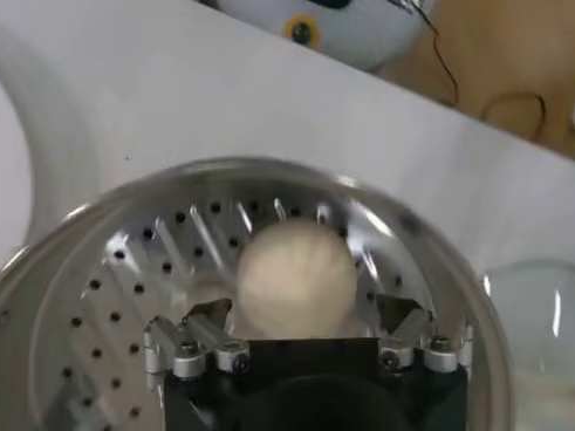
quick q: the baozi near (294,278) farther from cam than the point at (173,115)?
no

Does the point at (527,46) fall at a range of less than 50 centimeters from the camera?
no

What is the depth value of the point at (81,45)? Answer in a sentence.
Along the camera's viewing axis, the point at (81,45) is 35.7 centimeters out.

